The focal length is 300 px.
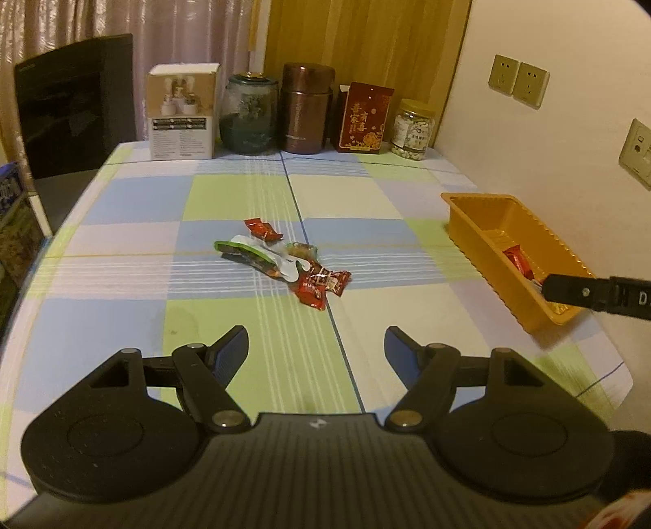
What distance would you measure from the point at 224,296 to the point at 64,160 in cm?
75.3

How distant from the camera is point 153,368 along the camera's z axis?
0.271ft

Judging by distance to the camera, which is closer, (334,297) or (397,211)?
(334,297)

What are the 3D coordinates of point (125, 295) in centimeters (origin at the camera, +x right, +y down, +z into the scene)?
(-21.6, 4.3, 29.5)

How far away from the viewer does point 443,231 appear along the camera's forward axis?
48.5cm

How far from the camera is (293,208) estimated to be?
476 mm

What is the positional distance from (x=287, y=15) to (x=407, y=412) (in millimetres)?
720

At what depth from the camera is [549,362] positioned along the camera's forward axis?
0.294 metres

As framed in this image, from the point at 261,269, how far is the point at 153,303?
134 mm

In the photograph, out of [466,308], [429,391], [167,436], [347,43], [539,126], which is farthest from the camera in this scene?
[347,43]

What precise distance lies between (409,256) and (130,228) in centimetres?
40.4

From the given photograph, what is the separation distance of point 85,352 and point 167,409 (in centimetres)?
26.8

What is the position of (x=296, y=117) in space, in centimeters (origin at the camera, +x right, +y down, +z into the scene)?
(-4.1, -29.1, 59.1)

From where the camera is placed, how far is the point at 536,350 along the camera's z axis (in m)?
0.307

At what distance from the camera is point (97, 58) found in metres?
0.477

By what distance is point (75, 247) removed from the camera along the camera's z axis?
331 mm

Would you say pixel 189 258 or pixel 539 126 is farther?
pixel 539 126

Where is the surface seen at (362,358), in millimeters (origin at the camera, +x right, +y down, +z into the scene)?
(46, 100, 288)

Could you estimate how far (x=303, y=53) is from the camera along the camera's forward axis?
0.576 meters

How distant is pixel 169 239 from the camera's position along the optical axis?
376mm

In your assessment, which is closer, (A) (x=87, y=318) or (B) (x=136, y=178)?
(A) (x=87, y=318)

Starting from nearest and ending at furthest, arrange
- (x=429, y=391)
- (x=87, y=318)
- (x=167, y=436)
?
(x=167, y=436), (x=429, y=391), (x=87, y=318)

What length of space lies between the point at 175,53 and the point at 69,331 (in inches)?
55.92
